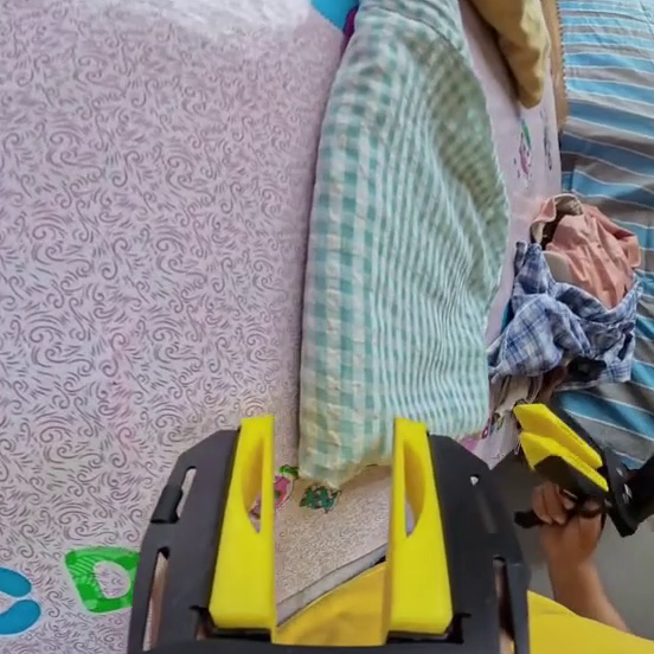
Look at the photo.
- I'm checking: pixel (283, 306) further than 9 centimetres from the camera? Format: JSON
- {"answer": true}
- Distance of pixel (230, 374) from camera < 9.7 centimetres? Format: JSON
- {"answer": false}
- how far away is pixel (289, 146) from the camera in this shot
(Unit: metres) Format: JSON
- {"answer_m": 0.202}
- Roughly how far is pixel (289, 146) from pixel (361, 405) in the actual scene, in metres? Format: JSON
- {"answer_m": 0.172}
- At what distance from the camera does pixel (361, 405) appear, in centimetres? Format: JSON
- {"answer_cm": 21.2}
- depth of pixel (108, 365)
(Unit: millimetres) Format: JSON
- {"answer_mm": 136}
